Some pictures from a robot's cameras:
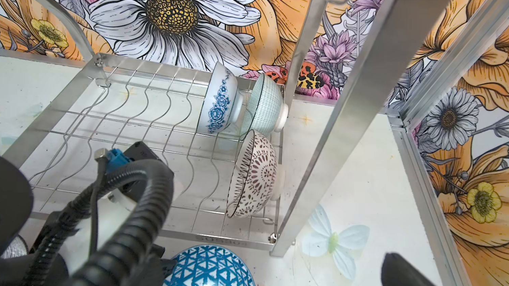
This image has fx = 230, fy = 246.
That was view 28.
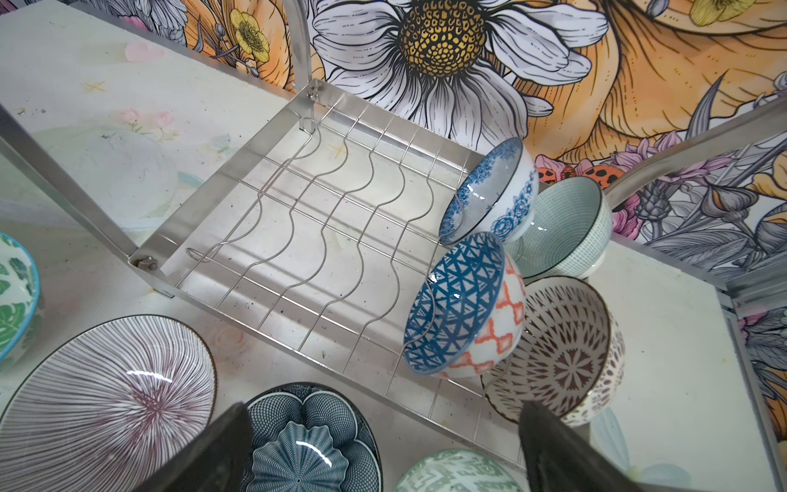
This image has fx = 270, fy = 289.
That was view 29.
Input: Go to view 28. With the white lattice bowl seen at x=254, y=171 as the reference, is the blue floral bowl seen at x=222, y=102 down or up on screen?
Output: up
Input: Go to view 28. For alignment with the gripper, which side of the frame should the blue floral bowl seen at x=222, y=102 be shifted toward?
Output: right
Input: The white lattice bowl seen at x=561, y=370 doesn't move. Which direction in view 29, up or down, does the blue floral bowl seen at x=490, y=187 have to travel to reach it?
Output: down
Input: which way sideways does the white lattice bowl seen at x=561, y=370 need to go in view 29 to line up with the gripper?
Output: left
